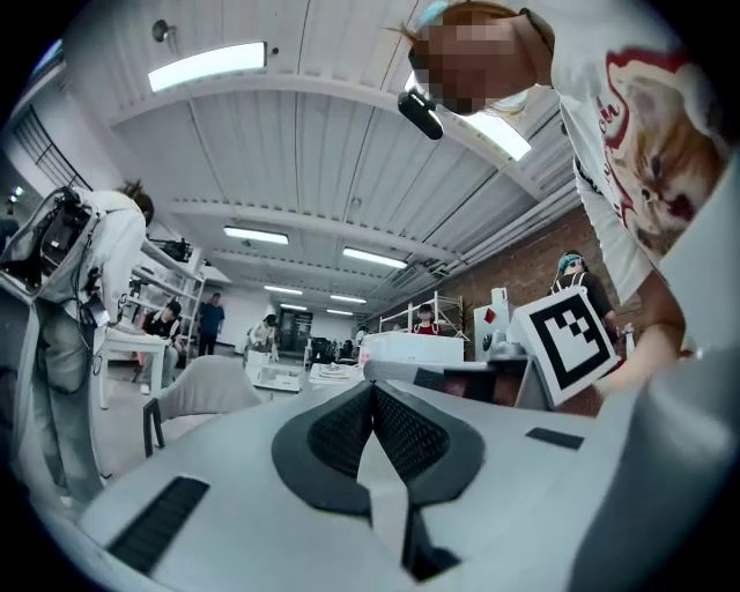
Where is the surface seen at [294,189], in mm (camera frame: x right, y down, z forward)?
(-1099, -1501, 2120)

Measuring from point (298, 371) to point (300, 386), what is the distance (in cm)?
27.6

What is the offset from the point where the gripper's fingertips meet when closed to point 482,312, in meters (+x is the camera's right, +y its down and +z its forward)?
(1.421, 0.176, 1.920)

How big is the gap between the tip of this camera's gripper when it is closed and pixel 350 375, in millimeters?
832

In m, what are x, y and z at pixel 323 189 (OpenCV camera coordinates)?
(-0.676, -1.467, 2.143)

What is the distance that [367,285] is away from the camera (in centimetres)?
506.3

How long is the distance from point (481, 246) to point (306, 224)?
282.0 cm

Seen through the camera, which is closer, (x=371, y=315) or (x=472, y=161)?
(x=472, y=161)

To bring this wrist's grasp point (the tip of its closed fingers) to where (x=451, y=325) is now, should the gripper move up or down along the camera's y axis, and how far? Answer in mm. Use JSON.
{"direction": "down", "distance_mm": 491}

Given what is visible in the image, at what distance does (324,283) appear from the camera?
511.2 centimetres

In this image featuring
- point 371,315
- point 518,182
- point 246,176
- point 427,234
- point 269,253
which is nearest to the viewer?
point 518,182

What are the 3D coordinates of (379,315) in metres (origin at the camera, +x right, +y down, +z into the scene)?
(0.238, 0.625, 5.391)

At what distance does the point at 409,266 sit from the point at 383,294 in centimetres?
137.8

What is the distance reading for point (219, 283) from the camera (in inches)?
193.82

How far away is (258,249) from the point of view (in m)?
3.75

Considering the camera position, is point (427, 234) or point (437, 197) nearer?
point (437, 197)

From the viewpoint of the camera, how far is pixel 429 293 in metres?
4.25

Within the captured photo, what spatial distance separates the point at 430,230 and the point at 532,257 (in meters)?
1.66

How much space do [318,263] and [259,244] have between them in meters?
1.51

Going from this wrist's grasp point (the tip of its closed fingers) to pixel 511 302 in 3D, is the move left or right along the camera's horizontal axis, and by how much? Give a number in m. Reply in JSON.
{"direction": "right", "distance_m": 2.049}

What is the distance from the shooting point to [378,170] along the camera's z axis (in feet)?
6.02

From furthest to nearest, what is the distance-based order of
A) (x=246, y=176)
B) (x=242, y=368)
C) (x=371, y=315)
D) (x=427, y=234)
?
(x=371, y=315) > (x=427, y=234) > (x=246, y=176) > (x=242, y=368)

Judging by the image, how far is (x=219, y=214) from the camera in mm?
2242

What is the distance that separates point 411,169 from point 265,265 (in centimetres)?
432.6

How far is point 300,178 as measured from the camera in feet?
6.41

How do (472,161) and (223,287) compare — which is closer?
(472,161)

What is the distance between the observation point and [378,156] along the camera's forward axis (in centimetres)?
165.4
